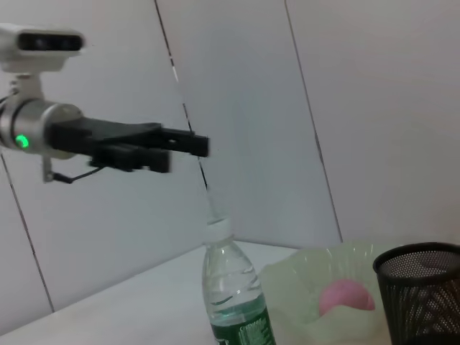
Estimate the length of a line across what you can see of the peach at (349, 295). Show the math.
Physical size ≈ 5.9 cm
Opposite edges: (319, 299), (369, 293)
Size in the image = √((369 - 319)² + (299 - 293)²) = 50 px
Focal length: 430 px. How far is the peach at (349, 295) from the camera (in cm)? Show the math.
Depth = focal length × physical size / size in the image = 430 × 5.9 / 50 = 50.7 cm
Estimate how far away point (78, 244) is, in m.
0.90
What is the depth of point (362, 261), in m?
0.61
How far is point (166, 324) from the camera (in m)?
0.66
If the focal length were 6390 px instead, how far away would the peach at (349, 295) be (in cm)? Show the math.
Depth = focal length × physical size / size in the image = 6390 × 5.9 / 50 = 754.0 cm
